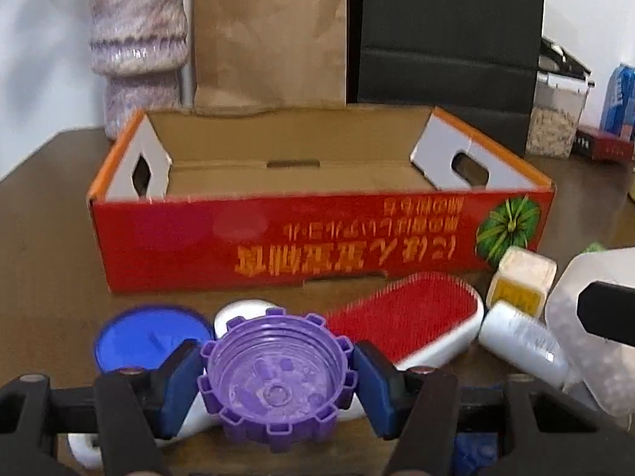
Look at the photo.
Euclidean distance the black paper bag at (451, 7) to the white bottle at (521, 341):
0.449 m
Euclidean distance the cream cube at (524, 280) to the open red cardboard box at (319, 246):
0.137 m
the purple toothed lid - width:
0.047 m
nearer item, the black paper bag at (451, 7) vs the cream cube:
The cream cube
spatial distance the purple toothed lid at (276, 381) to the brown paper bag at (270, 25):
0.515 m
